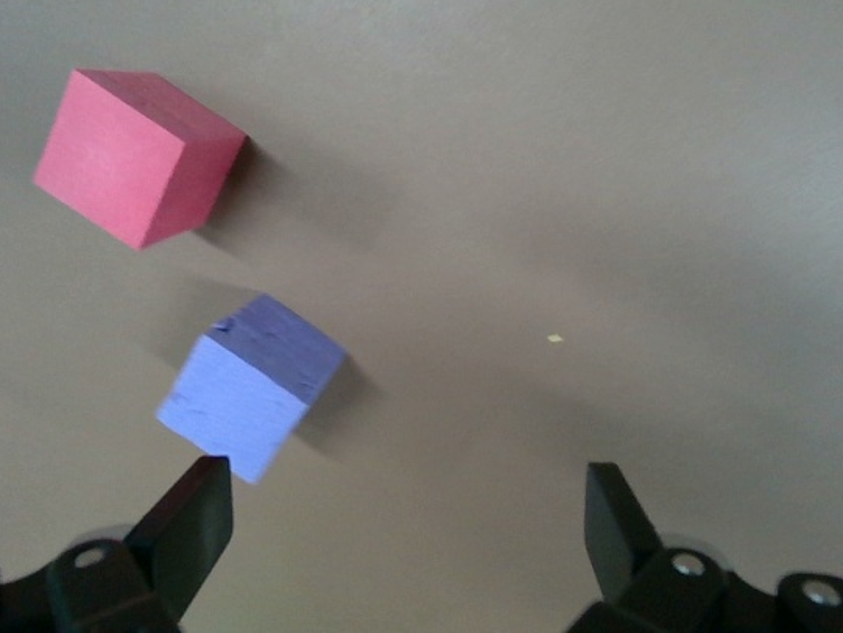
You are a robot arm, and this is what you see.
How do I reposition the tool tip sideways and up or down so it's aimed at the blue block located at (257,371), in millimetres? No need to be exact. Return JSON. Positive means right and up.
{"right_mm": -80, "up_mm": 1}
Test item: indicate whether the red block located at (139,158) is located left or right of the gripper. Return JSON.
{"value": "left"}
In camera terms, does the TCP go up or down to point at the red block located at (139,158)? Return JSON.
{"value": "up"}
